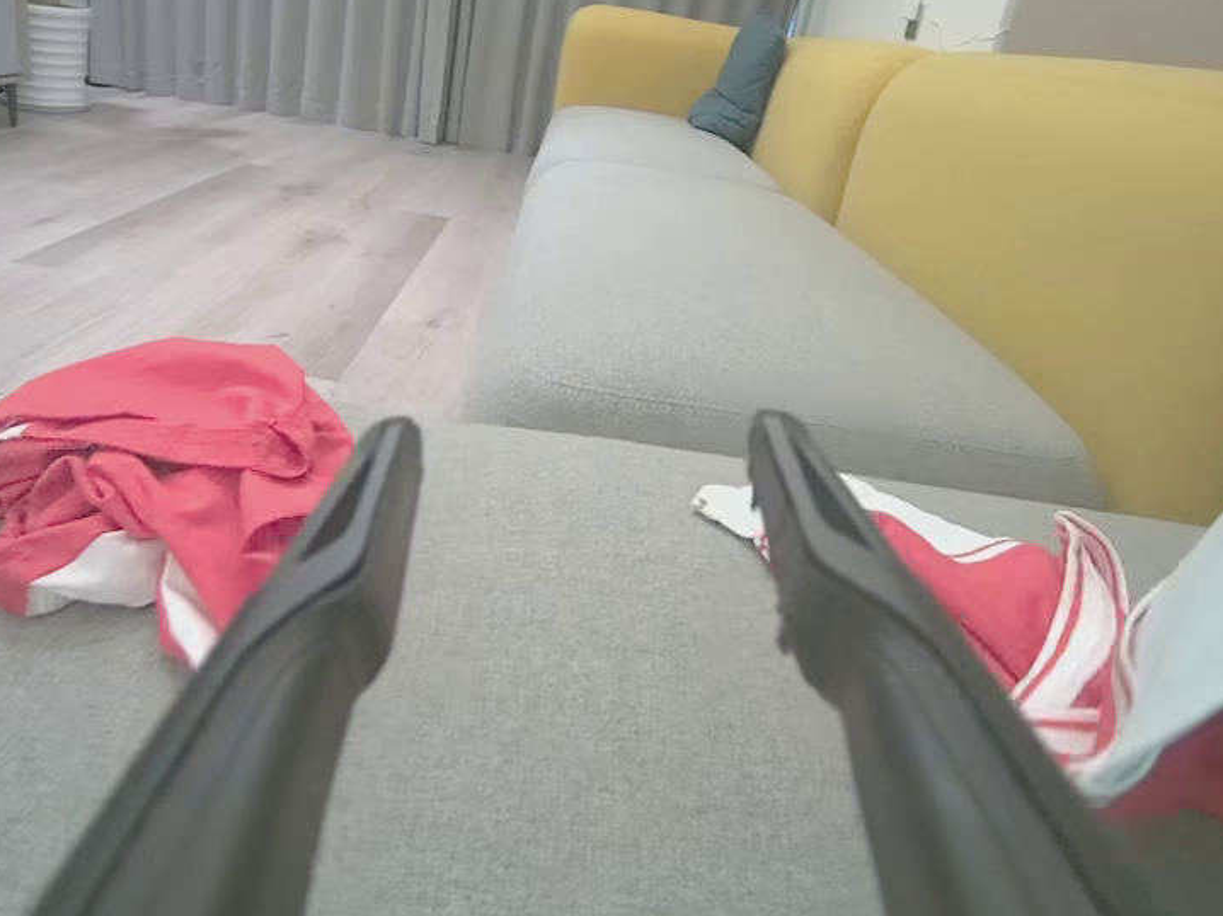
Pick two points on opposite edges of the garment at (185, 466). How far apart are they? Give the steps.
Real size ≈ 15.1 cm
Edges: (0, 607), (304, 377)
Size in pixels = √((304 − 0)² + (607 − 377)²) = 381 px
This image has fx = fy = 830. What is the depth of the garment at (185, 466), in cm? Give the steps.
Depth = focal length × real size ÷ size in pixels = 830 × 15.1 ÷ 381 = 32.9 cm
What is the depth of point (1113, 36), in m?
1.40
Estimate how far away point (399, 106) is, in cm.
371.8
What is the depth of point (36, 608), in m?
0.31
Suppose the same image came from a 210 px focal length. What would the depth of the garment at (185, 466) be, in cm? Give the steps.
Depth = focal length × real size ÷ size in pixels = 210 × 15.1 ÷ 381 = 8.3 cm
